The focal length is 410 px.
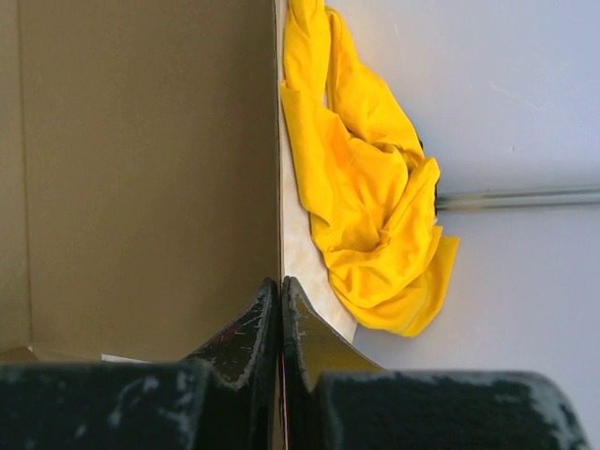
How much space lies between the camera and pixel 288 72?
496 millimetres

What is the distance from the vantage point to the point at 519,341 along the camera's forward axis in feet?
2.020

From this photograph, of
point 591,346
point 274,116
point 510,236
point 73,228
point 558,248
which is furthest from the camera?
point 510,236

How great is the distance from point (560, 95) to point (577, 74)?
37 millimetres

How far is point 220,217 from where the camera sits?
20.9 centimetres

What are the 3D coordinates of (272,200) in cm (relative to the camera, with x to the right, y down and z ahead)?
(-1.4, -1.2, 19.8)

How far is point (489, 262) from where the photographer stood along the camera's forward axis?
0.723m

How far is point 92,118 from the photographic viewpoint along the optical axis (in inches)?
9.33

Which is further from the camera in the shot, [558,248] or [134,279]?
[558,248]

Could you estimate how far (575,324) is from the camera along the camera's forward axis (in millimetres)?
595

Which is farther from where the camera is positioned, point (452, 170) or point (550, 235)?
point (452, 170)

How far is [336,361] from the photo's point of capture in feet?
0.249

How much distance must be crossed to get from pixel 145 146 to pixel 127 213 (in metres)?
0.040

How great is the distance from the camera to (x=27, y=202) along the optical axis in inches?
10.19

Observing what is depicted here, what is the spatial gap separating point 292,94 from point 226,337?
0.429 meters

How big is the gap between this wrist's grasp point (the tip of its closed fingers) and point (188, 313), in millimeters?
89

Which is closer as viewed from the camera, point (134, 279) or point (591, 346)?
point (134, 279)

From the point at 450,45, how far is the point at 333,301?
0.409 m

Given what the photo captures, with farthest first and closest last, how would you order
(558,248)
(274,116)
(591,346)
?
(558,248), (591,346), (274,116)

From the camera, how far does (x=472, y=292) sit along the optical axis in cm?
70.3

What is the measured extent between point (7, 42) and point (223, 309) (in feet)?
0.717

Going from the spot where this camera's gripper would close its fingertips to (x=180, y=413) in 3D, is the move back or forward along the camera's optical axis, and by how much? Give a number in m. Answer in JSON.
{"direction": "back", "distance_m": 0.118}

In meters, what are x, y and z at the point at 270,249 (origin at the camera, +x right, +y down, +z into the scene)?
(-0.014, 0.012, 0.195)

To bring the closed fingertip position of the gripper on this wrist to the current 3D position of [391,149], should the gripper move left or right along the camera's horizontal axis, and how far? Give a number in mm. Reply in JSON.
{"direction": "right", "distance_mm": 131}

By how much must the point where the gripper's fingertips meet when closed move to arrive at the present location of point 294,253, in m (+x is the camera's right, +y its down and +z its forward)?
(0.000, 0.015, 0.368)

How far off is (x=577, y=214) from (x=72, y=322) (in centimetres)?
77.3

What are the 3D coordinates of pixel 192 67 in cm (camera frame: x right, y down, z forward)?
(-5.7, -8.4, 21.4)
